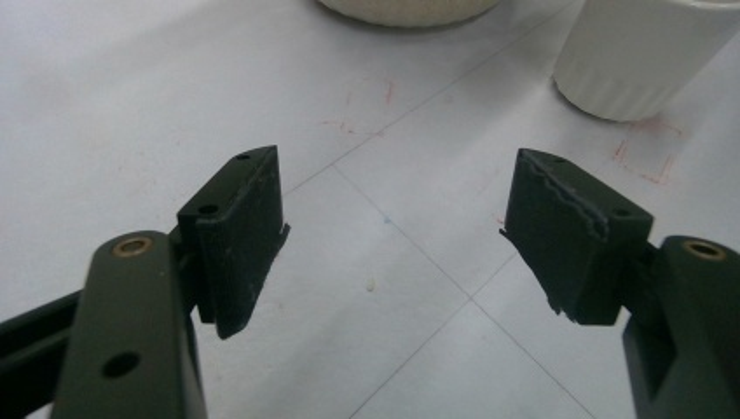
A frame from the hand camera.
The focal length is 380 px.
I'd like the distance from the camera to the surface at (x=70, y=238).
16.8cm
How far from the camera would you say the surface at (x=196, y=82) is?
22.2cm
is the surface at (x=330, y=42) closer than 10cm to the camera
(Y/N)
N
Check whether the surface at (x=349, y=348) lies at a greater depth than the surface at (x=152, y=35). (Y/N)
N
Which of these two is further from the camera: the surface at (x=348, y=107), the surface at (x=219, y=191)?
the surface at (x=348, y=107)
